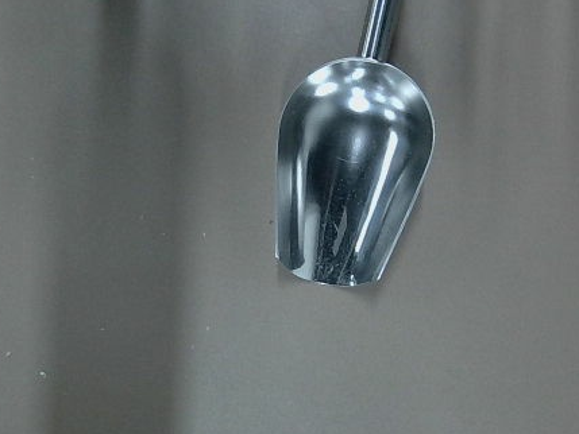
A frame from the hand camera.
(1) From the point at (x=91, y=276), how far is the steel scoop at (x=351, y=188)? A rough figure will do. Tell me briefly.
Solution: Roughly 185 mm.
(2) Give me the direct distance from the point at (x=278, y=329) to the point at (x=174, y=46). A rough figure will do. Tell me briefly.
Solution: Estimated: 206 mm.
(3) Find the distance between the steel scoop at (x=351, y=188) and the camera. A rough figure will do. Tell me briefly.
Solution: It's 405 mm away.
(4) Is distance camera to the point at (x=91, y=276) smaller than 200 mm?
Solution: No.
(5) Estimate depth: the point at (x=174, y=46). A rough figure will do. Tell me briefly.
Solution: About 428 mm from the camera.
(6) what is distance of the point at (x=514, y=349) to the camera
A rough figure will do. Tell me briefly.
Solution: 427 mm from the camera.
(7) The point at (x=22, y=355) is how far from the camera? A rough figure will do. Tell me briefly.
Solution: It's 424 mm away.
